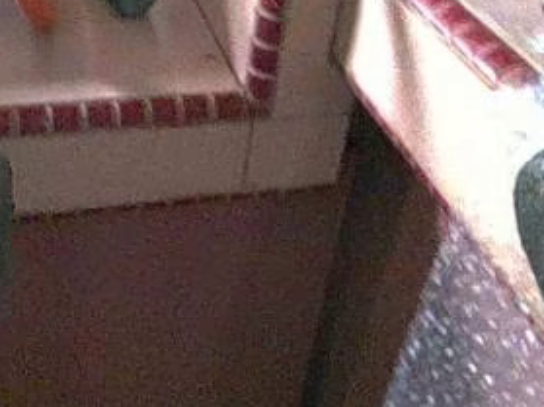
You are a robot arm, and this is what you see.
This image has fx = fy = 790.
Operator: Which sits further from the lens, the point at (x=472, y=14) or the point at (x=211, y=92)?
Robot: point at (x=211, y=92)
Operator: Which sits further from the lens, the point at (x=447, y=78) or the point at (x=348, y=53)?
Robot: point at (x=348, y=53)
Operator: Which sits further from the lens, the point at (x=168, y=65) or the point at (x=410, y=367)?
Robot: point at (x=168, y=65)
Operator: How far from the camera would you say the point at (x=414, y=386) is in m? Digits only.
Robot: 0.378
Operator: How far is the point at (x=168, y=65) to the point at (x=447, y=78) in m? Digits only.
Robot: 0.196
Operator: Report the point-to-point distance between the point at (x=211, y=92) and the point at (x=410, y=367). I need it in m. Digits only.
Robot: 0.194
